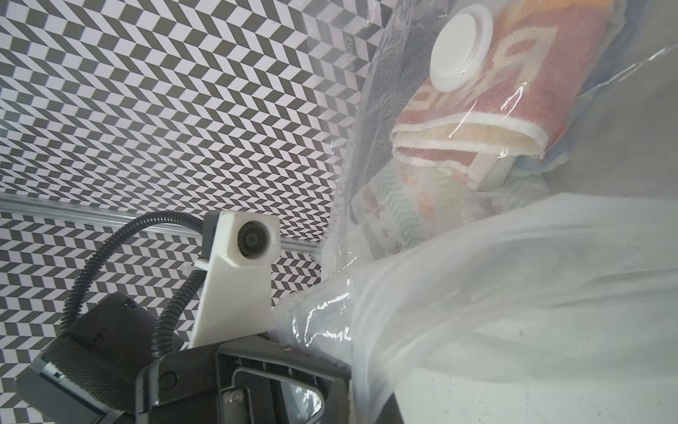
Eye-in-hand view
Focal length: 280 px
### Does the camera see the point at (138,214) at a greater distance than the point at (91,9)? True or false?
True.

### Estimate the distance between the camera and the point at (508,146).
About 168 mm.

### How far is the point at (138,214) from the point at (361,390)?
About 881 mm.

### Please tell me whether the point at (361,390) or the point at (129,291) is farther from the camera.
The point at (129,291).

